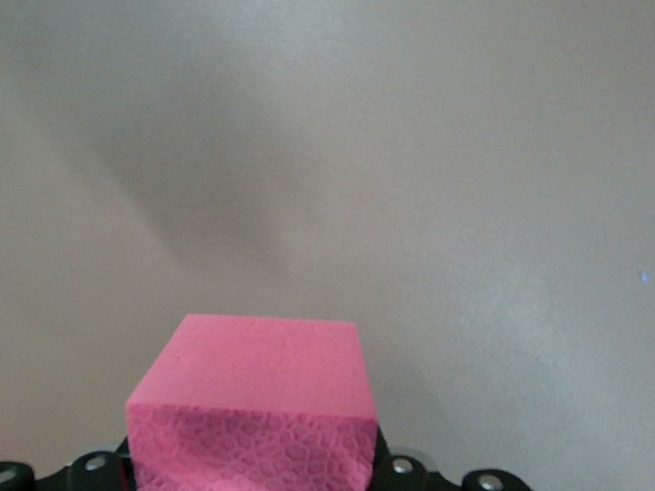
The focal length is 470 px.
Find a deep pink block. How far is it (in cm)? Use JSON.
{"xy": [252, 415], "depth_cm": 11.0}
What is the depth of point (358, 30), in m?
0.26
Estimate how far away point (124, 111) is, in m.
0.29
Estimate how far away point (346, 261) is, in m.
0.29
